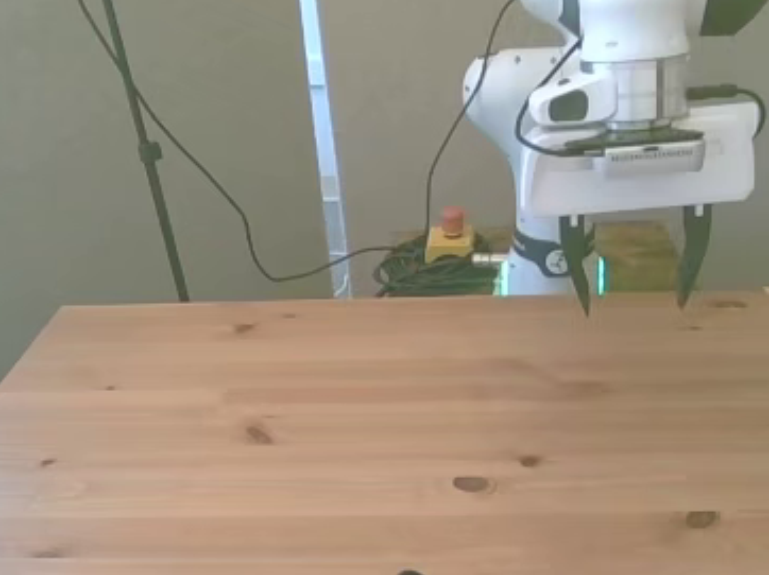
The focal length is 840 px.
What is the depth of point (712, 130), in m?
0.68
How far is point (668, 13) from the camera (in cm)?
63.0
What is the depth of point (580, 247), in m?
0.73
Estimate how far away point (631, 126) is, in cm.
66.9
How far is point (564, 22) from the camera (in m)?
0.70
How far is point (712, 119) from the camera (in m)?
0.68
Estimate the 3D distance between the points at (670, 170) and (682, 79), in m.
0.07
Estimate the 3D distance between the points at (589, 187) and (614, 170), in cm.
2.5
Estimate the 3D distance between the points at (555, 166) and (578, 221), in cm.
5.4
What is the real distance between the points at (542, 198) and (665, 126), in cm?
11.3
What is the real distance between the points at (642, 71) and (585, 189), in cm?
10.6
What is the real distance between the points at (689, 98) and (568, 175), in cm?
11.4
